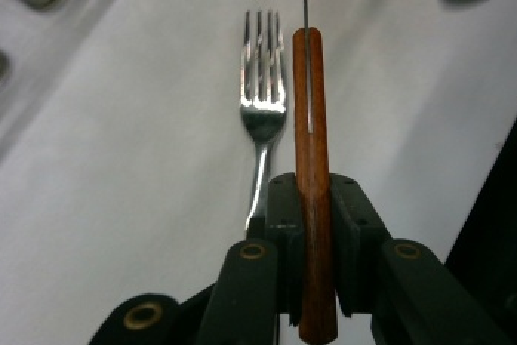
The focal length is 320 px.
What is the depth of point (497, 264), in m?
0.180
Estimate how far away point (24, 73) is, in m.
0.162
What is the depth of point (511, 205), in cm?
18.6
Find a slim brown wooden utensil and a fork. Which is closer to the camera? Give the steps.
Slim brown wooden utensil: at (317, 322), depth ≈ 7.9 cm
Fork: at (264, 91), depth ≈ 16.5 cm
Compare the depths: 7.9 < 16.5
Answer: slim brown wooden utensil
